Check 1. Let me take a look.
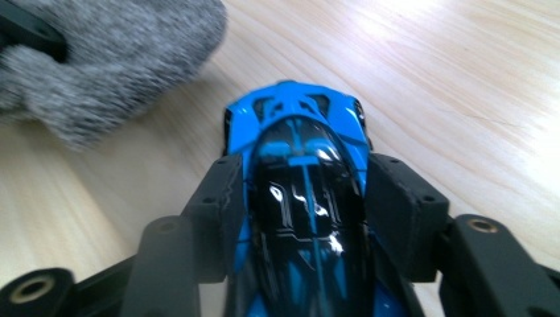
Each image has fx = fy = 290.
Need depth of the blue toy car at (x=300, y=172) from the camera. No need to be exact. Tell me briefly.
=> That's 4 in.
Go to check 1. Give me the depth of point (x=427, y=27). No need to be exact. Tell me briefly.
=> It's about 8 in away.
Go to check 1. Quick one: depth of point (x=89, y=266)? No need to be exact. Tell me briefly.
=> That's 5 in.
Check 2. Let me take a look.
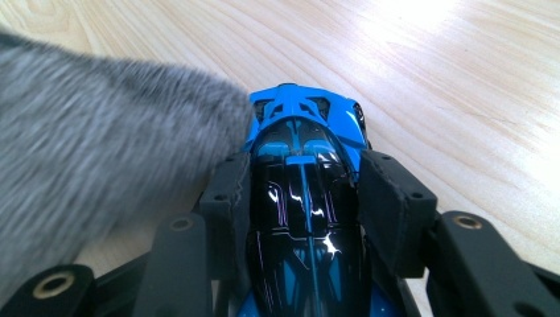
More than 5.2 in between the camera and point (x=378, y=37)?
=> yes
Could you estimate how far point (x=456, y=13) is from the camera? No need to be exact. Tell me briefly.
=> I'd say 8 in.
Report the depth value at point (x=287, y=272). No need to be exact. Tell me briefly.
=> Point (x=287, y=272) sits about 3 in away.
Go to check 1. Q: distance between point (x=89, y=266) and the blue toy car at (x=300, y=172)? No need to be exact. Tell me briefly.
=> That's roughly 4 in.
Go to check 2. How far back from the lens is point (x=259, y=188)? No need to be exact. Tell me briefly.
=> That's 4 in.
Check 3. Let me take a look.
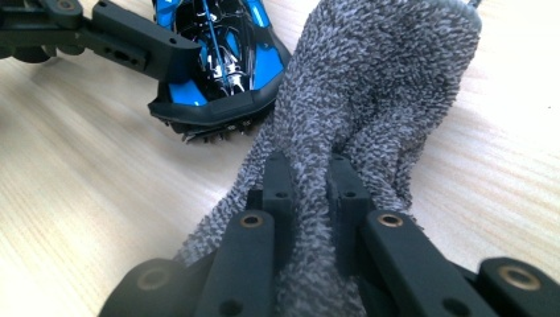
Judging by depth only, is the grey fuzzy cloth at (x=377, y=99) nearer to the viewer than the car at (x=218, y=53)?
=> yes
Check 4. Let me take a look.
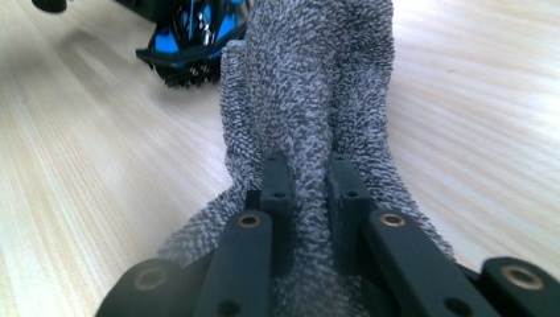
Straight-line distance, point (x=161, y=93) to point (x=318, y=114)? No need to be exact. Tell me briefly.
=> Approximately 6 in.
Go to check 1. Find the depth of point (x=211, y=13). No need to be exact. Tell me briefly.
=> I'd estimate 6 in.
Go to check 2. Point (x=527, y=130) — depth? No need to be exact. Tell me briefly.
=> 6 in, roughly.
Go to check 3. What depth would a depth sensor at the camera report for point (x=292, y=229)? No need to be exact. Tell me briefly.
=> Around 3 in.
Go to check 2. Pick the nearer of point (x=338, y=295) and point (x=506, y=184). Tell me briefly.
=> Point (x=338, y=295) is nearer.
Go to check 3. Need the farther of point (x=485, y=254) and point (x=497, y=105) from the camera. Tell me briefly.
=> The more distant is point (x=497, y=105).
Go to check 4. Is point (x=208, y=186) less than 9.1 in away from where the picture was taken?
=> yes
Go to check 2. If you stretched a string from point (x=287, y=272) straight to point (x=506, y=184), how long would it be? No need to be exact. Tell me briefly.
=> Roughly 5 in in a straight line.
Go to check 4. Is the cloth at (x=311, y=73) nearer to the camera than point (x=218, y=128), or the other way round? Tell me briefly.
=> It's the cloth at (x=311, y=73).
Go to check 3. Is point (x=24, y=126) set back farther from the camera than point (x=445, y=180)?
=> yes
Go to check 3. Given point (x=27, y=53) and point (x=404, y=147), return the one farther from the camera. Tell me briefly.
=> The more distant is point (x=27, y=53).
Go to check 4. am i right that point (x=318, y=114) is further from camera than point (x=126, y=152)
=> no
